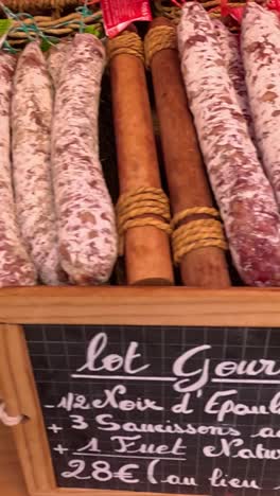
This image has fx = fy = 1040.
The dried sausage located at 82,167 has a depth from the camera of 28.1 inches.
